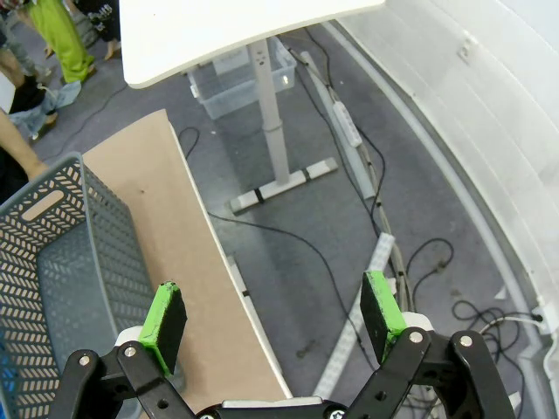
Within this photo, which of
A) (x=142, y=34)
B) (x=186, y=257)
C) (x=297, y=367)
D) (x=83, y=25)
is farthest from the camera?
(x=83, y=25)

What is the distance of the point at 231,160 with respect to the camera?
148.8 cm

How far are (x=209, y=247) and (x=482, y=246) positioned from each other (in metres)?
1.293

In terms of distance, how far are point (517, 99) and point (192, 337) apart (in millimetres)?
1134

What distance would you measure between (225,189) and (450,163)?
107.2cm

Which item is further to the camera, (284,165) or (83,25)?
(83,25)

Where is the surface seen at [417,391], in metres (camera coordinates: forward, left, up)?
(1.030, -0.541, -0.673)

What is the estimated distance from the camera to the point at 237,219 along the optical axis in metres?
1.375

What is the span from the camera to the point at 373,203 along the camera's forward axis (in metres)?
1.337

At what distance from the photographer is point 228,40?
542mm

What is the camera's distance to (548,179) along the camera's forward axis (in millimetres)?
792

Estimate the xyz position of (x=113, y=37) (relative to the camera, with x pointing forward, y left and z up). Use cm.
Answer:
(186.2, 123.1, 135.0)

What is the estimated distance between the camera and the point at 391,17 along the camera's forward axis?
1.212m

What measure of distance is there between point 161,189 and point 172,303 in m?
0.340

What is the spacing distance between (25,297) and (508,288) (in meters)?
1.599

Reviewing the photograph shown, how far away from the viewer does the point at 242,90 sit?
1469 mm

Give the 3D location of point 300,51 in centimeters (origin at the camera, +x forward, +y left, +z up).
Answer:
(173.8, -12.6, 101.9)

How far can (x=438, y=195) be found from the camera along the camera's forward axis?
4.331 feet

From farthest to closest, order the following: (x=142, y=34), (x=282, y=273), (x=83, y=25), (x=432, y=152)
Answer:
(x=83, y=25), (x=432, y=152), (x=282, y=273), (x=142, y=34)

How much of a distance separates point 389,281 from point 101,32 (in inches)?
97.51

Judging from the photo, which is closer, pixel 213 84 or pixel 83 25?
pixel 213 84

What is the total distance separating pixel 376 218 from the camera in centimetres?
131.1
